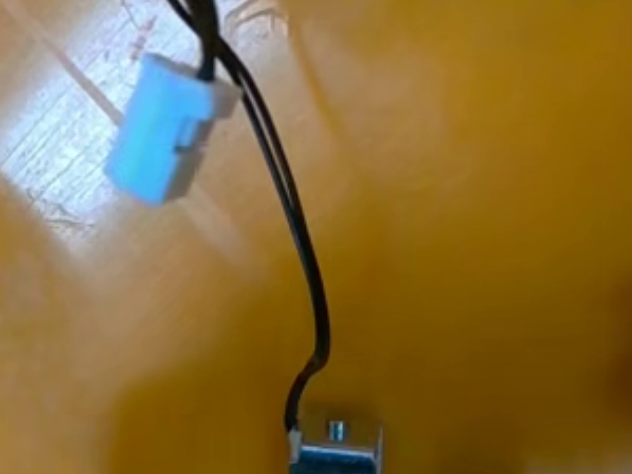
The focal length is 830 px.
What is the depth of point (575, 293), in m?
0.096
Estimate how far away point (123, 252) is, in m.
0.106
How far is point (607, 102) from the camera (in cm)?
9.1
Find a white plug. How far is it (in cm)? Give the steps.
Location: (172, 128)
Edges: (122, 119), (202, 146)
Size in the image = sqrt((202 - 122)^2 + (146 - 119)^2) = 84 px
Actual size ≈ 1.0 cm
Depth = focal length * actual size / size in the image = 830 * 1.0 / 84 = 9.9 cm
